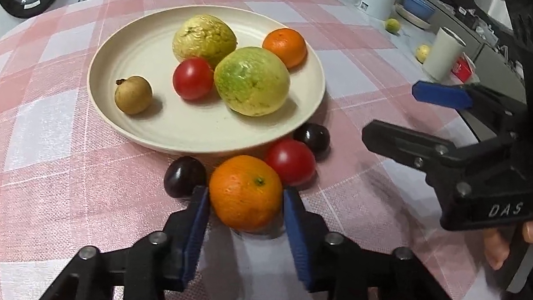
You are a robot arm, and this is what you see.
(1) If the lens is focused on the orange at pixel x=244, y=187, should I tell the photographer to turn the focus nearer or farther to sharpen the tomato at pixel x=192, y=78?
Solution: farther
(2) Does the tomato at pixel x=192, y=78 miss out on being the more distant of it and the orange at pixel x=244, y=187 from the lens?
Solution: no
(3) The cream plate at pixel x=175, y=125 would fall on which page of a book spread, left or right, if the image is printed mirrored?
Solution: right
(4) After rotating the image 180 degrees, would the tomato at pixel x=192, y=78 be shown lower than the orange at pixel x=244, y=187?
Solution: yes
